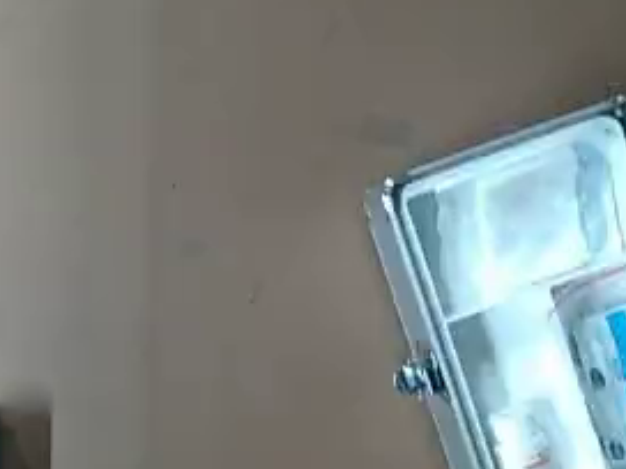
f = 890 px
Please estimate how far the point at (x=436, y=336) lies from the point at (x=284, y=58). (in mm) 240 mm
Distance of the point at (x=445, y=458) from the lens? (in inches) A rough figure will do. 26 in
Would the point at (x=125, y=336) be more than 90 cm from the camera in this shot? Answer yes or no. No
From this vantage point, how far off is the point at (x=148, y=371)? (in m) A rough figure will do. 0.65 m
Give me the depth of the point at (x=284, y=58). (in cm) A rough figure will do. 67 cm
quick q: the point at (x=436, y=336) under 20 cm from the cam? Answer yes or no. No
